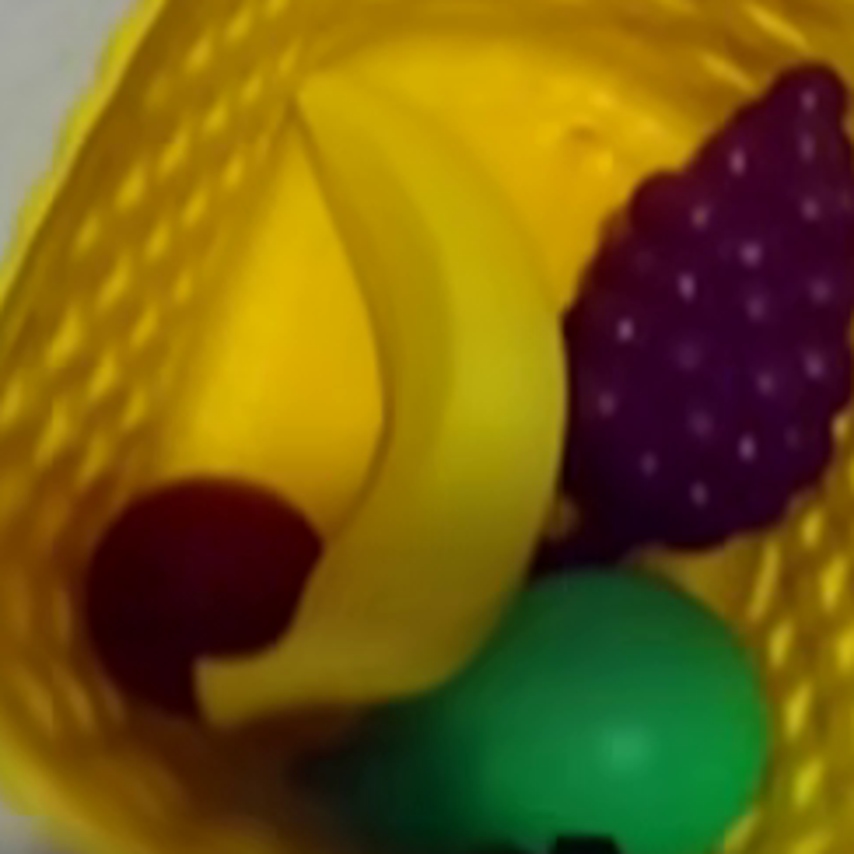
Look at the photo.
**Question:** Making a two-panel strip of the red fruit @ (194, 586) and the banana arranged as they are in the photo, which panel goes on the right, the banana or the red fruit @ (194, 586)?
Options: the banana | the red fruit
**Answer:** the banana

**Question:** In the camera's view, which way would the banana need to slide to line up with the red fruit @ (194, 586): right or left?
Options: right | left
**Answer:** left

